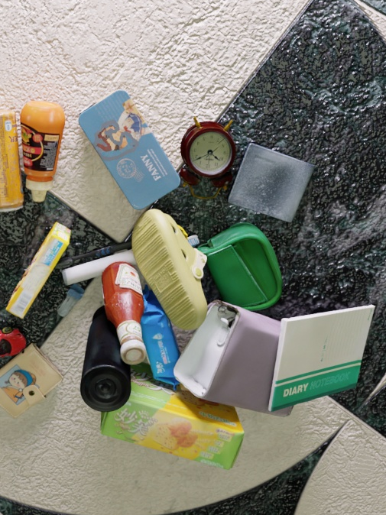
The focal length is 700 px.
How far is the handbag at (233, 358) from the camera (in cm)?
108.1
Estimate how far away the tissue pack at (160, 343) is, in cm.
110.6
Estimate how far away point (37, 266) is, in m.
1.058
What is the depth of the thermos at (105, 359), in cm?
103.1
